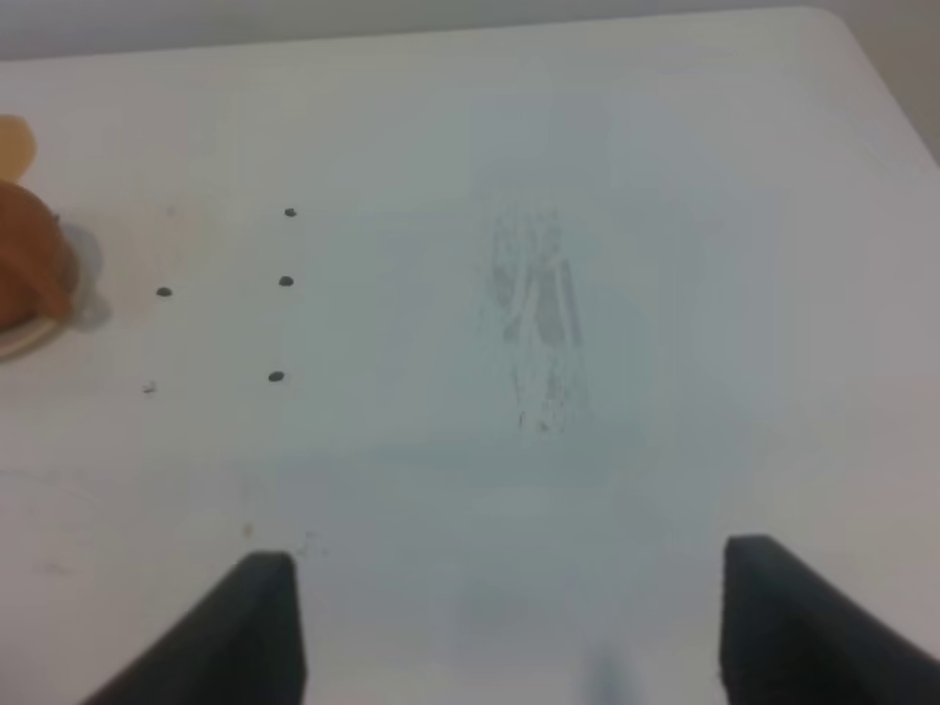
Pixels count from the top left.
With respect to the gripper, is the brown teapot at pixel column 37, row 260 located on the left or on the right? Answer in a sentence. For alignment with the brown teapot at pixel column 37, row 260, the direction of travel is left.
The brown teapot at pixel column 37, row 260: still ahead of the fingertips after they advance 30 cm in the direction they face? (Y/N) Y
